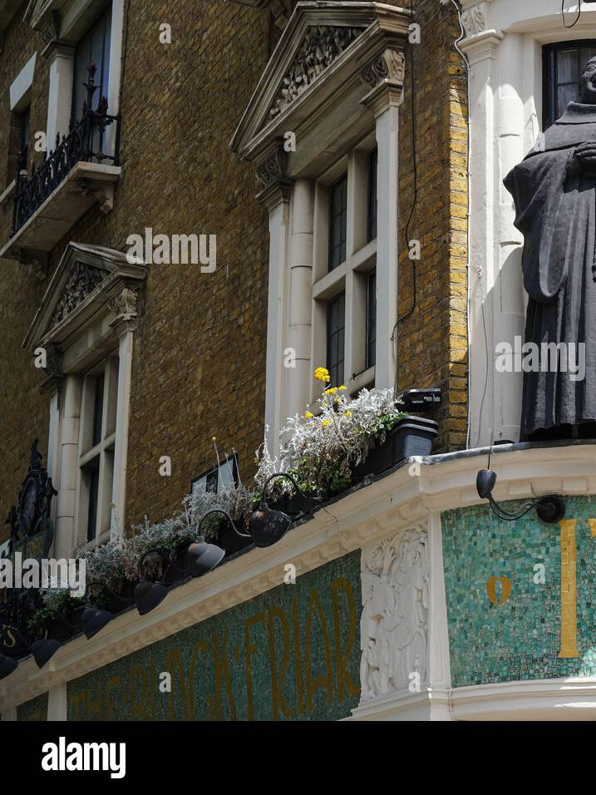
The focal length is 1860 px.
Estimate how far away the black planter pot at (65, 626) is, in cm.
1942.2
